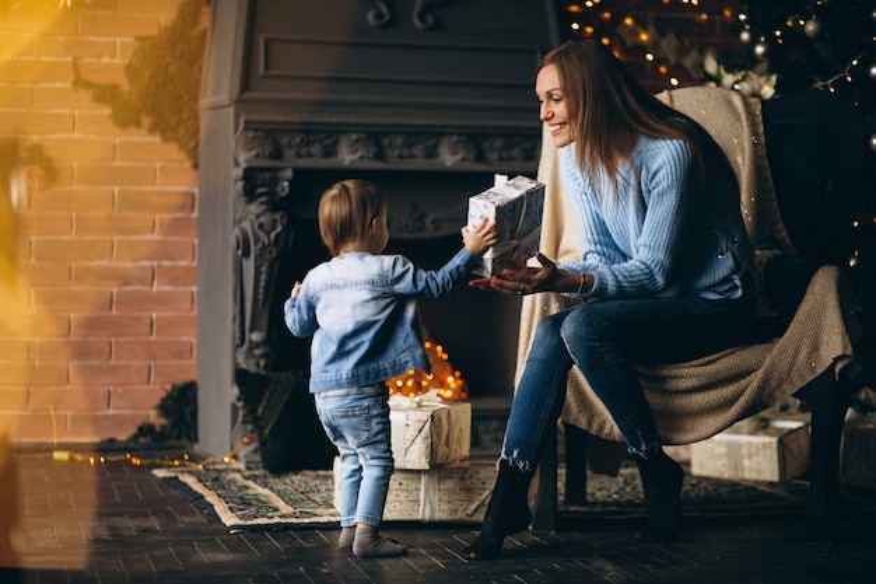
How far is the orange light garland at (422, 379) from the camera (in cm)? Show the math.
Edges: (386, 384), (466, 384)
Real size ≈ 28.1 cm
Apparent size = 466 - 386 = 80 px
Focal length ≈ 1370 px
Depth = focal length · real size / apparent size = 1370 · 28.1 / 80 = 481.2 cm
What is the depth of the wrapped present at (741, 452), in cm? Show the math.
Edges: (688, 449), (810, 445)
Real size ≈ 37.3 cm
Apparent size = √((810 - 688)² + (449 - 445)²) = 122 px
Depth = focal length · real size / apparent size = 1370 · 37.3 / 122 = 418.9 cm
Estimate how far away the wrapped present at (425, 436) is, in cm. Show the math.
Edges: (390, 432), (471, 432)
Real size ≈ 19.8 cm
Apparent size = 471 - 390 = 81 px
Depth = focal length · real size / apparent size = 1370 · 19.8 / 81 = 334.9 cm
